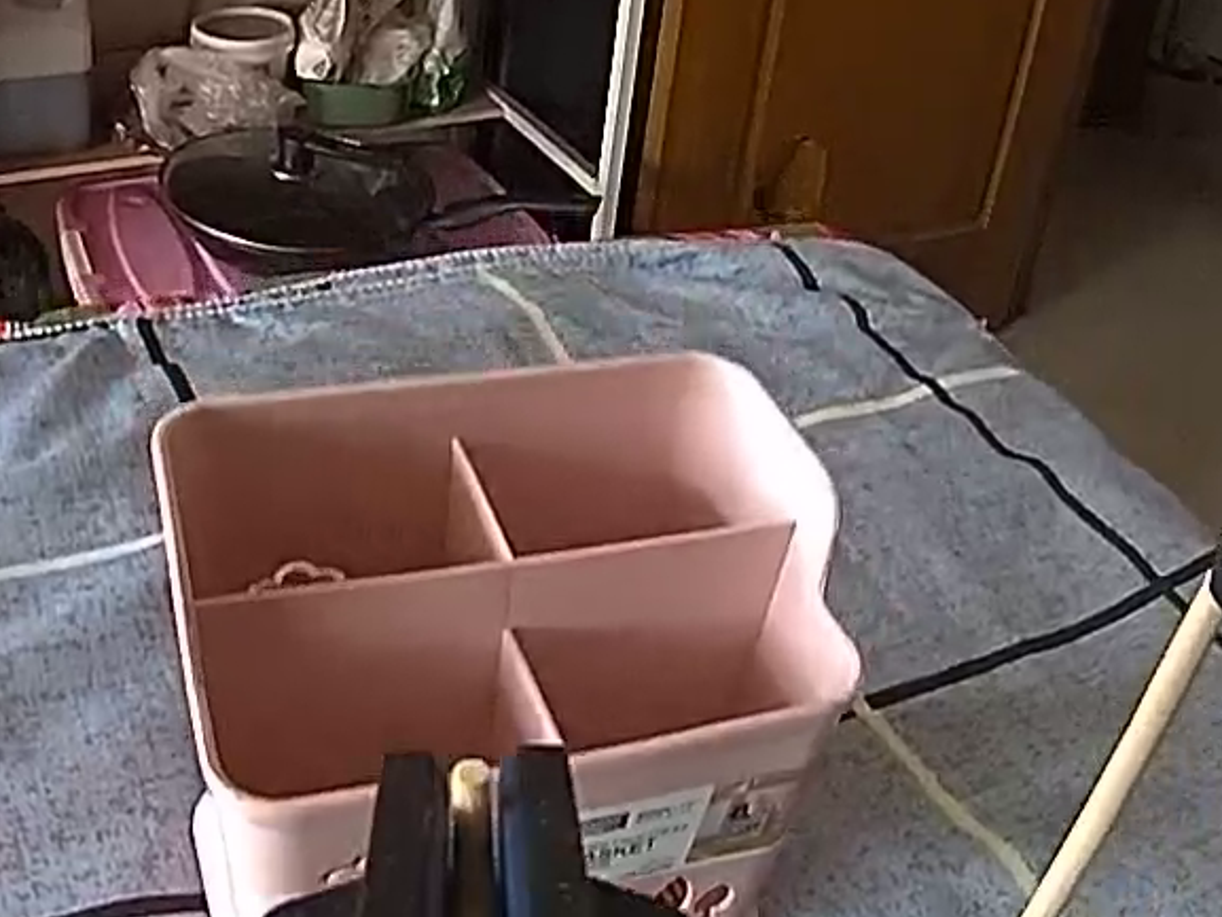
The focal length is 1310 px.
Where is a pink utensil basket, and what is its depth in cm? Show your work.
Location: (583, 558)
Edge pixels: (193, 711), (851, 648)
Size in the image = sqrt((851 - 193)^2 + (711 - 648)^2) = 661 px
Actual size ≈ 15.2 cm
Distance from the camera = focal length * actual size / size in the image = 1310 * 15.2 / 661 = 30.1 cm
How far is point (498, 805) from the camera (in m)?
0.114
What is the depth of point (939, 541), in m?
0.490
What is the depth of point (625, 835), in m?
0.285
